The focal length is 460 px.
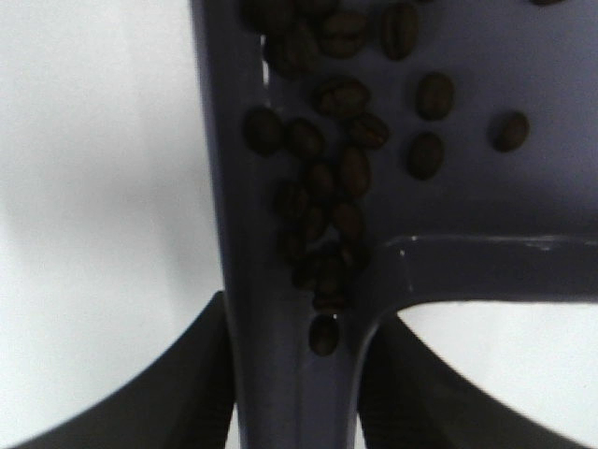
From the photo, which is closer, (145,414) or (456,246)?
(145,414)

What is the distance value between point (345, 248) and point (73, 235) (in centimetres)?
7.2

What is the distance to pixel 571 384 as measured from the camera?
0.166 m

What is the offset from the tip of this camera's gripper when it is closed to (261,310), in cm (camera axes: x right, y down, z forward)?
(-1.0, -0.2, 0.8)

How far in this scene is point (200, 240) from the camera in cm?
12.6

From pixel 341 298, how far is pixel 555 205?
60mm

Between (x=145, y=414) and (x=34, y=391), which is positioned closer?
(x=145, y=414)

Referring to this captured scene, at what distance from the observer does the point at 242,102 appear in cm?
10.9

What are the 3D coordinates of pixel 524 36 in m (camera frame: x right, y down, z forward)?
(0.050, -0.037, 0.103)

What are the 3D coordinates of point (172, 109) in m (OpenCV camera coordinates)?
(-0.029, -0.022, 0.109)

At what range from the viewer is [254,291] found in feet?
0.417

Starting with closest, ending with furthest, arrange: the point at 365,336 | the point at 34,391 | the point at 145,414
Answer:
1. the point at 145,414
2. the point at 365,336
3. the point at 34,391

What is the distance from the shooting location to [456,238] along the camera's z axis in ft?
0.406

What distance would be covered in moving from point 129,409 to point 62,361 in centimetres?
9.4

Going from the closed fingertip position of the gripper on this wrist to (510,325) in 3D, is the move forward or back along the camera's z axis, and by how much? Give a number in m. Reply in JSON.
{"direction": "forward", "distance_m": 0.029}

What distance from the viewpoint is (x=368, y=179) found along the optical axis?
11.3 cm

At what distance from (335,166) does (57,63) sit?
6.7cm

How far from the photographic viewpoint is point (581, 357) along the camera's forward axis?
160 mm

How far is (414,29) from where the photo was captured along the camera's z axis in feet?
0.324

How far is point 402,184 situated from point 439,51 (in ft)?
0.107

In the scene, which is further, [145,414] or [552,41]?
[552,41]

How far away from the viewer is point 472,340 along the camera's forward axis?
152mm

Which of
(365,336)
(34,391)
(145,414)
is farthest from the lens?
(34,391)

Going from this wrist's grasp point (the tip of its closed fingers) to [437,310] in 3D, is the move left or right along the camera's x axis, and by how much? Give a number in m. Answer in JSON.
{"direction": "right", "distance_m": 0.044}

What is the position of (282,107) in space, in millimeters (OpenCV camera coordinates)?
(-4, -23, 110)

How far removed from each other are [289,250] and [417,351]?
43 mm

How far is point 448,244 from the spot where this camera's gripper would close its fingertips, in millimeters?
45
